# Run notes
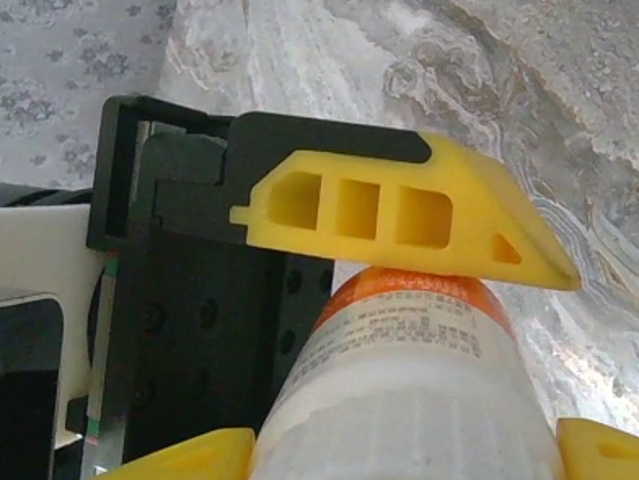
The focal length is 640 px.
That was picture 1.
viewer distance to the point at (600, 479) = 71mm
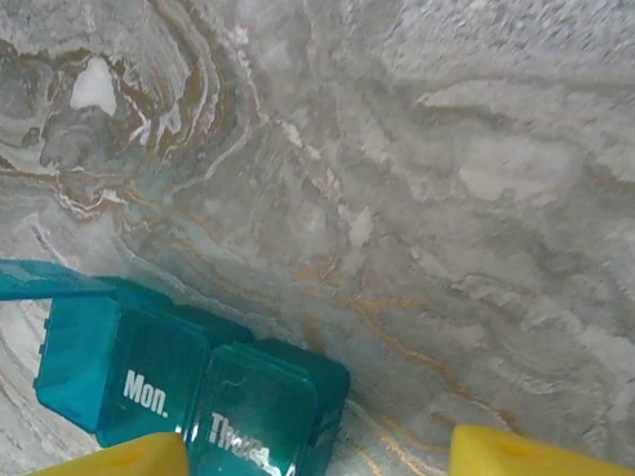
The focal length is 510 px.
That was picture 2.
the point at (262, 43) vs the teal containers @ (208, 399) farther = The point at (262, 43)
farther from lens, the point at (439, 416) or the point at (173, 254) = The point at (173, 254)
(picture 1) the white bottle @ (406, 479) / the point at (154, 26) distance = 676mm
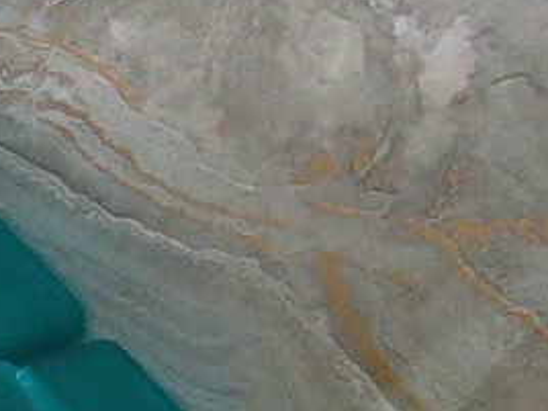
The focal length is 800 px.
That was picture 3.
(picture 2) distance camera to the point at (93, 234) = 164mm
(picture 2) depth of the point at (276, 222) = 135mm
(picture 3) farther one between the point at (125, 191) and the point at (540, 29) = The point at (125, 191)
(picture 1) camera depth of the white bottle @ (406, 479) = 60mm
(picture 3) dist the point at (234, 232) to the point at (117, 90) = 27mm
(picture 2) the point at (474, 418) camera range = 111mm
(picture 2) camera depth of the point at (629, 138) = 102mm
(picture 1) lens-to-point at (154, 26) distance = 666mm
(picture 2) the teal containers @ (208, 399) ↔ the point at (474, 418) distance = 61mm
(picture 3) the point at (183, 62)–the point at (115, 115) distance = 13mm
